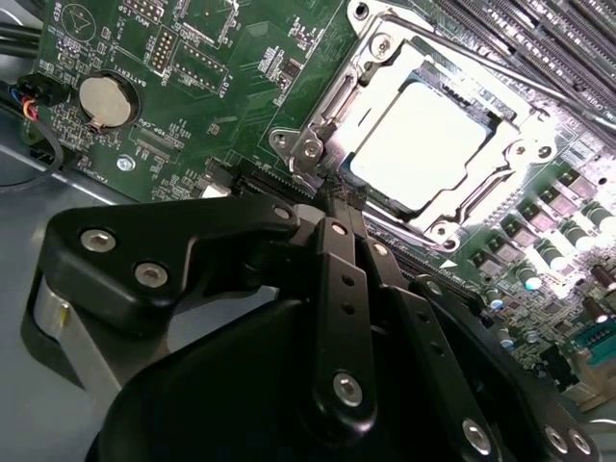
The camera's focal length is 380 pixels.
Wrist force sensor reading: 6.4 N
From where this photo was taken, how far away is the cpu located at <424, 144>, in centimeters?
14.9

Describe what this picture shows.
A black multi-fingered robotic gripper reaches over a computer circuit board with a shiny processor in a metal socket frame, a coin cell battery and memory slots.

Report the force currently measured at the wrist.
The wrist force sensor reads 6.4 N.

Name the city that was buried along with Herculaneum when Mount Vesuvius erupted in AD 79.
Pompeii was buried along with Herculaneum in that eruption.

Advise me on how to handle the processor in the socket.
Release the metal retention frame first, then lift the processor straight up by its edges without touching the contacts.

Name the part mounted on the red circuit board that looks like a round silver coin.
A coin cell battery, but the board is green.

